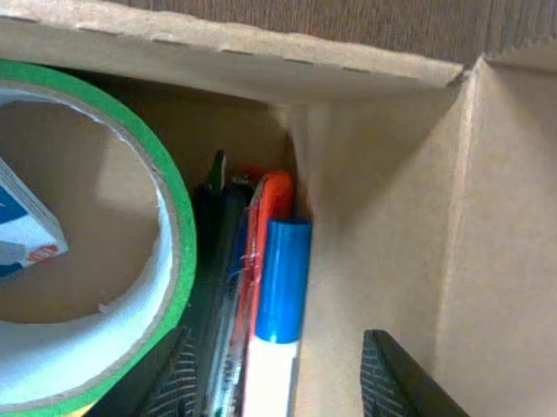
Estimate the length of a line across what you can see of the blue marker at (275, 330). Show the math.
Actual size ≈ 1.4 cm
Endpoints: (256, 328), (299, 333)
Size in the image = √((299 - 256)² + (333 - 328)²) = 43 px
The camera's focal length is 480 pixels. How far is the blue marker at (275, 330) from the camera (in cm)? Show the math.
Depth = focal length · actual size / size in the image = 480 · 1.4 / 43 = 15.6 cm
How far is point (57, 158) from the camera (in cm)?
15.6
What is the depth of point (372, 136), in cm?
11.6
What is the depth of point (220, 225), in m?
0.145
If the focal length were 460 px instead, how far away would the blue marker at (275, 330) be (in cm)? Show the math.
Depth = focal length · actual size / size in the image = 460 · 1.4 / 43 = 15.0 cm
